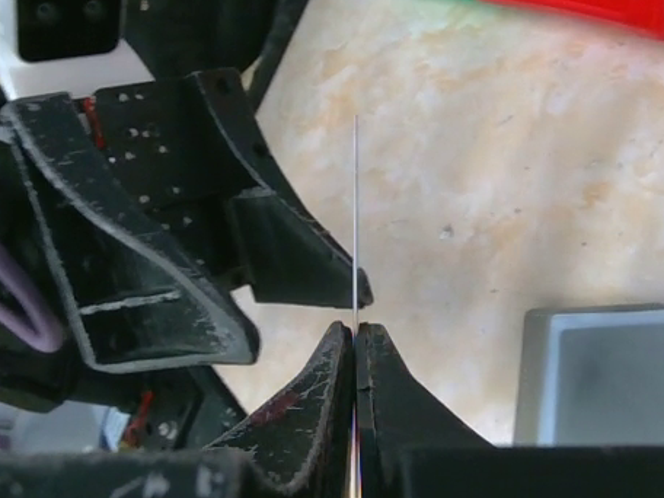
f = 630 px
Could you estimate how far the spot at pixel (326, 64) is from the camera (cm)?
Somewhere near 47.4 centimeters.
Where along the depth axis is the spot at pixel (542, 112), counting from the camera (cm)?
About 29.9 centimeters from the camera.
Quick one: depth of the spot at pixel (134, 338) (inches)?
It's about 9.3 inches away.
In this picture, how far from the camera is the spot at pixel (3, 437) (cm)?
Around 76.6 centimeters.
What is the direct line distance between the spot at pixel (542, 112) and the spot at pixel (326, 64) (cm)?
I get 21.7 centimeters.
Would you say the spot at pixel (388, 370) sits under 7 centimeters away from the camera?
no
